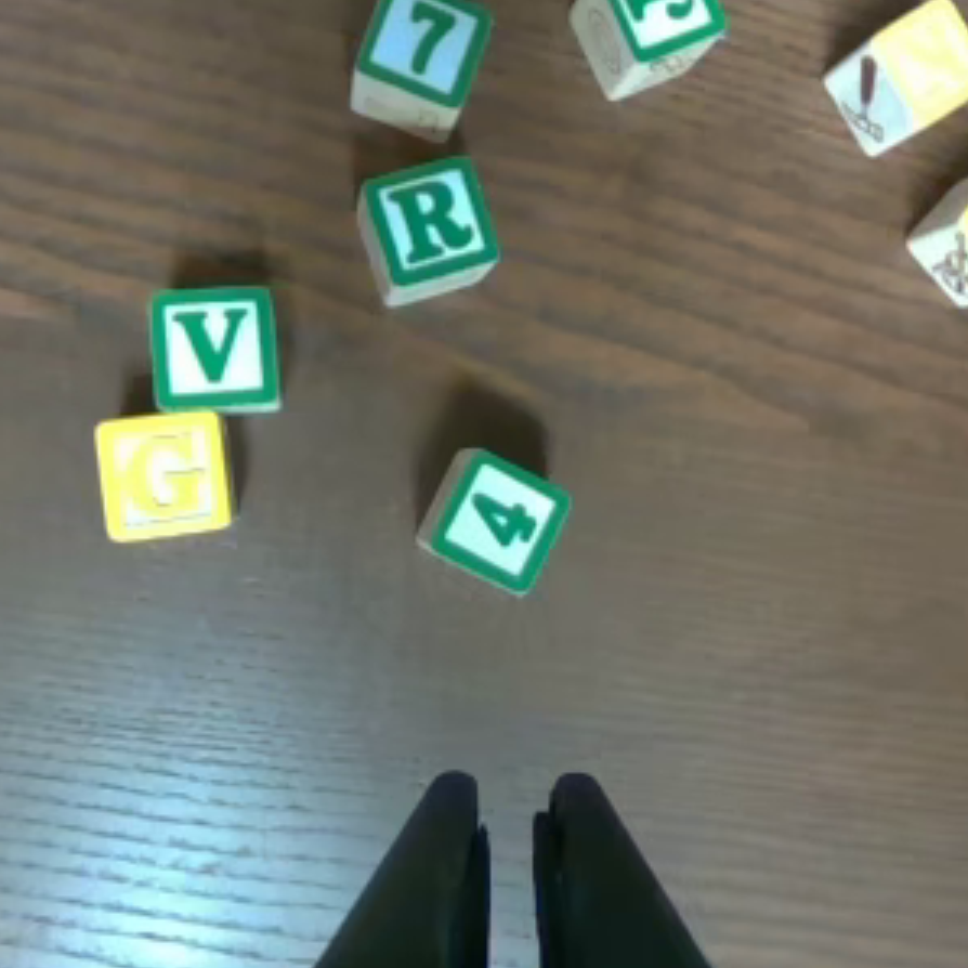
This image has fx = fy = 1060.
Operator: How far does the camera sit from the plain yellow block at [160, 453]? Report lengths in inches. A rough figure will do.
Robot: 10
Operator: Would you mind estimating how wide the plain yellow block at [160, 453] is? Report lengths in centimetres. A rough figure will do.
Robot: 3
